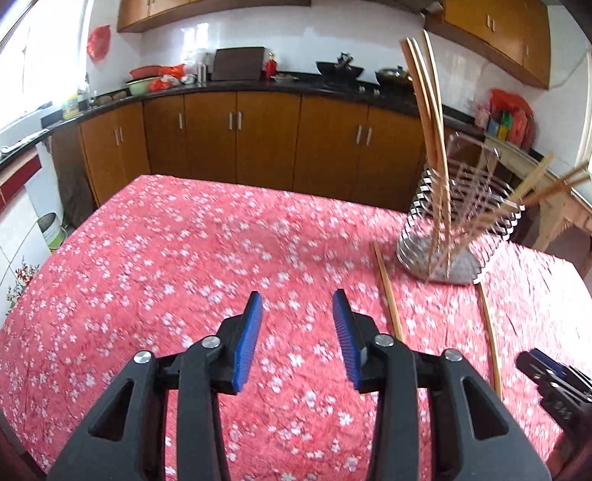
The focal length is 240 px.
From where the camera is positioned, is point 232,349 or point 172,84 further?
point 172,84

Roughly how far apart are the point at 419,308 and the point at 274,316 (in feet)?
0.506

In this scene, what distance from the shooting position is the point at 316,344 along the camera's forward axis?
0.618ft

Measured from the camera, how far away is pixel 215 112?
1.226m

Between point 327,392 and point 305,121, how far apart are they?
1320 mm

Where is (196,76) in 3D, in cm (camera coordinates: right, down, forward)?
(-82.9, -134.9, 146.6)

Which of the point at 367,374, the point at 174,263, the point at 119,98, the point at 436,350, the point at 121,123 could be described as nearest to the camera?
the point at 367,374

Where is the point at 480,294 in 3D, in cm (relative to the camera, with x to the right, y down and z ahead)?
(24.9, 7.4, 24.0)

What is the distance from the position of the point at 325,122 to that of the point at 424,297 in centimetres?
120.6

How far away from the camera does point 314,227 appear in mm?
319

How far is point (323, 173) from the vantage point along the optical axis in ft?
4.614

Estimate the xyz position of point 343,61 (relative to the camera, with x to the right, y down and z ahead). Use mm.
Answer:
(269, -1030, 1049)

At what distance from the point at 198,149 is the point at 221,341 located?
1.601 metres

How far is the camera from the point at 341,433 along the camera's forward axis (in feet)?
0.418

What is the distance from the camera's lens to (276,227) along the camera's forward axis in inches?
12.25

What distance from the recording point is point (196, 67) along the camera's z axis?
4.638 ft

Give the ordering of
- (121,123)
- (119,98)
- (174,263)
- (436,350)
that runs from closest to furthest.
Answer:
(436,350)
(174,263)
(121,123)
(119,98)

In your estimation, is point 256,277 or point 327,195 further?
point 327,195

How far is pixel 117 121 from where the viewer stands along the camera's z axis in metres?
1.039

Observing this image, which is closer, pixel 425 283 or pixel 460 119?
pixel 425 283

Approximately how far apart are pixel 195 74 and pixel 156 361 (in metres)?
2.126

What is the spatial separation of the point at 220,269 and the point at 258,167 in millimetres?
1304

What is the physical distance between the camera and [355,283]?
248 millimetres
